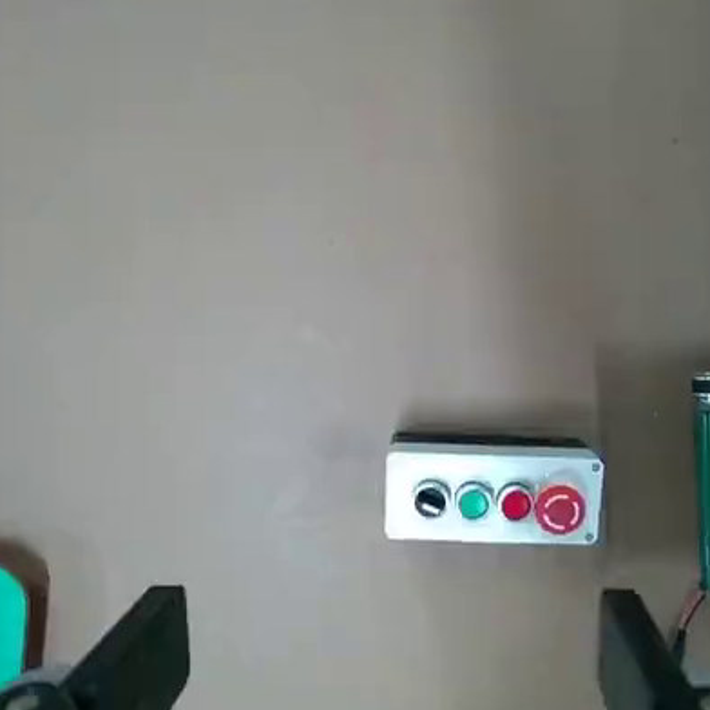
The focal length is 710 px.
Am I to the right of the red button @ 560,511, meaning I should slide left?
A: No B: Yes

A: No

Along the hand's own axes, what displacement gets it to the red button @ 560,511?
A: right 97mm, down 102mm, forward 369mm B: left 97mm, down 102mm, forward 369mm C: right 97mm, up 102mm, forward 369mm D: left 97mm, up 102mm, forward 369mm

A: right 97mm, down 102mm, forward 369mm

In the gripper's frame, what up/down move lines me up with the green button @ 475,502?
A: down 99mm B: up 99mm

A: down 99mm

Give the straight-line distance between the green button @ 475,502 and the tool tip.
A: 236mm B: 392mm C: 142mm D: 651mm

B: 392mm

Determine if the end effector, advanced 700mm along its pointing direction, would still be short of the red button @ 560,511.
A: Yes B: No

B: No

